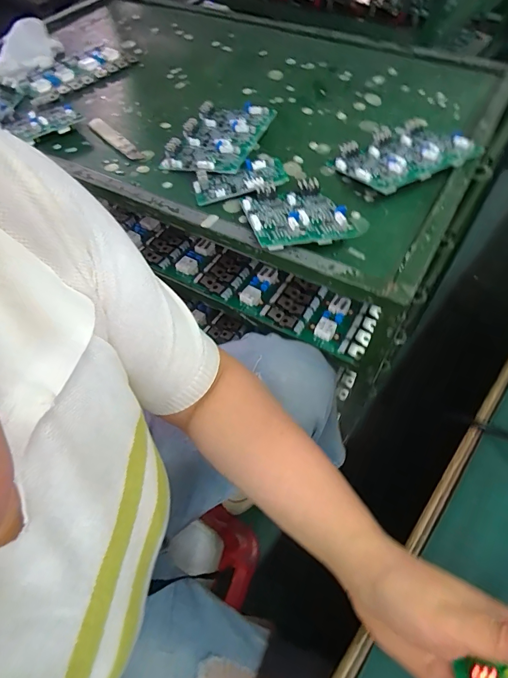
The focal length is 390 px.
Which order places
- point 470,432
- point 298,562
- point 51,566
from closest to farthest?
point 51,566 < point 470,432 < point 298,562

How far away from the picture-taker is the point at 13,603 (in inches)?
7.59

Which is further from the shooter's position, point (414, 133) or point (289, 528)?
point (414, 133)

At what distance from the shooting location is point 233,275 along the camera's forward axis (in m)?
0.52

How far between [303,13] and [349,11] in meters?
0.09

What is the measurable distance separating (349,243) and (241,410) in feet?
0.67

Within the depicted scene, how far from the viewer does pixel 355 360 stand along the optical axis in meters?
0.44

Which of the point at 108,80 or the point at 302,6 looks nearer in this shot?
the point at 108,80

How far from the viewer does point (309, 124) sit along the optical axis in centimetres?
54.0

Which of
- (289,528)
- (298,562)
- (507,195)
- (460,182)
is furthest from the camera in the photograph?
(507,195)

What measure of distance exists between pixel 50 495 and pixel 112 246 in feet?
0.48

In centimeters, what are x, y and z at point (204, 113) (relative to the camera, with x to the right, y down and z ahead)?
(-6.7, -30.8, 52.9)

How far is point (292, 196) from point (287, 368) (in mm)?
187

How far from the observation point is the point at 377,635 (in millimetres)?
261

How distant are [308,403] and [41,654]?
275 millimetres

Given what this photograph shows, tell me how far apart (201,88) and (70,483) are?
0.60m

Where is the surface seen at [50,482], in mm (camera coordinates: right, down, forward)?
(-110, 77, 208)

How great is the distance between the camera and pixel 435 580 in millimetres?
240

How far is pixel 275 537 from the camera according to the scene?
1103 mm

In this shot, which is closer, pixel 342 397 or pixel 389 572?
pixel 389 572

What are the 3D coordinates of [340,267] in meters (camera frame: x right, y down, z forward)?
(0.080, -0.066, 0.361)

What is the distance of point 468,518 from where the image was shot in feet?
1.07

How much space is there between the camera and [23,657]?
19.3cm
